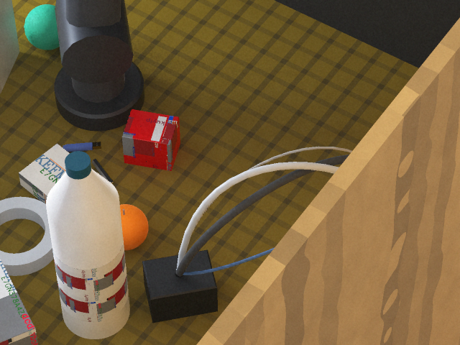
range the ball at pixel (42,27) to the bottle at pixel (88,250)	0.5 m
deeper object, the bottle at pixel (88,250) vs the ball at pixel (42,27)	the ball
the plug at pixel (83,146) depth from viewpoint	2.4 m
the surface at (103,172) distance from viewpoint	2.4 m
